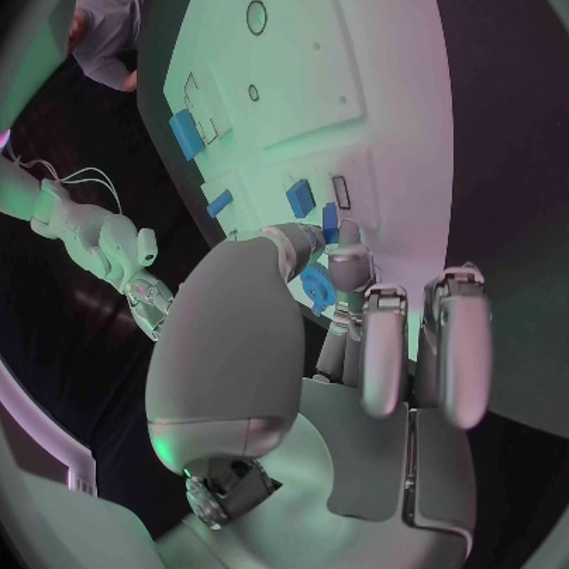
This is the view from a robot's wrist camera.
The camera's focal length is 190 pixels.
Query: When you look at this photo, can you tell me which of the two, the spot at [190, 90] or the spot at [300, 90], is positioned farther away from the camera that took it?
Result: the spot at [190, 90]
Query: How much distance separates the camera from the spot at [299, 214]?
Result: approx. 0.159 meters
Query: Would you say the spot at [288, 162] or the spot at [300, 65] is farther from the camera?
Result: the spot at [288, 162]
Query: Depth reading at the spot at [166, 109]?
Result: approx. 0.282 meters
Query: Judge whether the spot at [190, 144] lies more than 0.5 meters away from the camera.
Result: nope
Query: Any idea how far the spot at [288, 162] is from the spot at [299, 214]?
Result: approx. 0.039 meters
